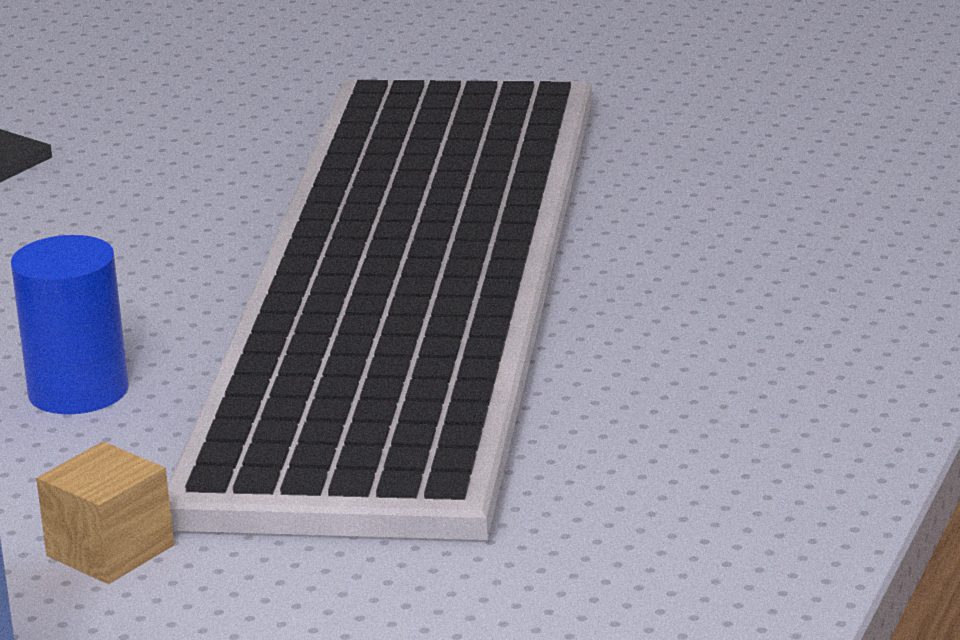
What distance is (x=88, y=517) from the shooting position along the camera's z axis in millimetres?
1119

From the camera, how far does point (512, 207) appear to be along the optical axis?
1.376 metres

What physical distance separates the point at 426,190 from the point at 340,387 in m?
0.203

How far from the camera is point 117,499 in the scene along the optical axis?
1.119 metres

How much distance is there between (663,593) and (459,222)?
1.031 feet

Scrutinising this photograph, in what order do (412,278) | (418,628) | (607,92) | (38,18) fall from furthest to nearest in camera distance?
1. (38,18)
2. (607,92)
3. (412,278)
4. (418,628)

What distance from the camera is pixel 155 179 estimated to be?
146.4 centimetres

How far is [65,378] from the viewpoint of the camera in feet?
4.076

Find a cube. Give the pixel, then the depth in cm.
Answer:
[105, 512], 111.6 cm

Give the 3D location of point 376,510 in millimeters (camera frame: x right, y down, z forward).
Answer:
(-40, 74, 1143)

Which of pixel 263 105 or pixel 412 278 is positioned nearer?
pixel 412 278

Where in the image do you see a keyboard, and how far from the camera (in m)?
(391, 319), 1.279 m

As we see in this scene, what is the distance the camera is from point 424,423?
1.198 m

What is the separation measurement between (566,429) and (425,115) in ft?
0.997

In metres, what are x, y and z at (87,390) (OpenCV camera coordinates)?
(-0.166, 0.030, 1.247)

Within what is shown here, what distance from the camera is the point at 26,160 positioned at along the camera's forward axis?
4.854 ft

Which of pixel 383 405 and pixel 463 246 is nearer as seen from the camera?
pixel 383 405

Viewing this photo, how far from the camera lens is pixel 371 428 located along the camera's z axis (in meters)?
1.193

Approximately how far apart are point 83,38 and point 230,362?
17.18 inches
